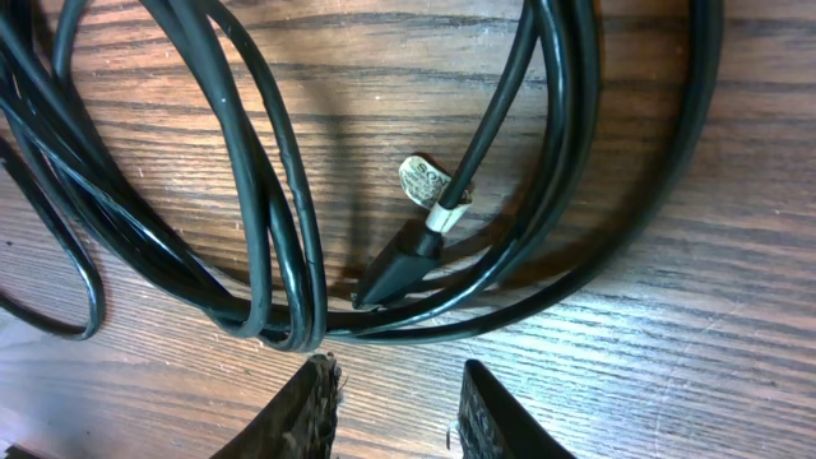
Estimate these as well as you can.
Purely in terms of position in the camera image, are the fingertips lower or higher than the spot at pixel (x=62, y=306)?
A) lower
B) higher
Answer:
A)
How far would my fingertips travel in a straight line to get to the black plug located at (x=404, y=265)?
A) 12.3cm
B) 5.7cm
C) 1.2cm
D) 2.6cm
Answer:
D)
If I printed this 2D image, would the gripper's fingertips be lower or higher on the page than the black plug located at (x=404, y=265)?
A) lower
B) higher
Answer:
A)
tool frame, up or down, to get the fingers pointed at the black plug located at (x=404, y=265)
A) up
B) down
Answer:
A)
